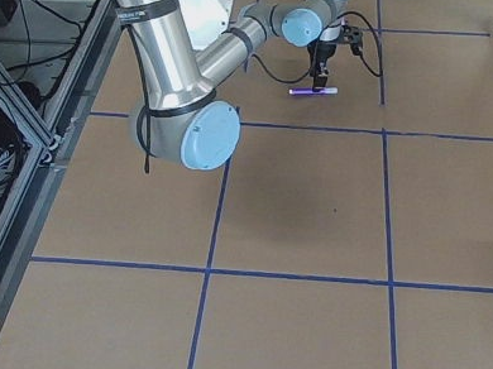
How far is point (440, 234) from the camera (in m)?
1.075
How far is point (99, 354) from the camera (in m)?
0.928
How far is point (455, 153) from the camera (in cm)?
120.1
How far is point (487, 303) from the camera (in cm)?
98.5
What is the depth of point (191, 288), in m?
1.001
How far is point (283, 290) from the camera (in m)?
1.001
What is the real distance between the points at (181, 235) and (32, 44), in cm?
194.1
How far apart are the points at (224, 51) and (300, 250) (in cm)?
46.8
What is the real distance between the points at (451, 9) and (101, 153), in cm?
115.4
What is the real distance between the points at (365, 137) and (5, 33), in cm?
222.7
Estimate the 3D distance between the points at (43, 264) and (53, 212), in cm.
12.7
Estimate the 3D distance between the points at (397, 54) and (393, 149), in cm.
34.6
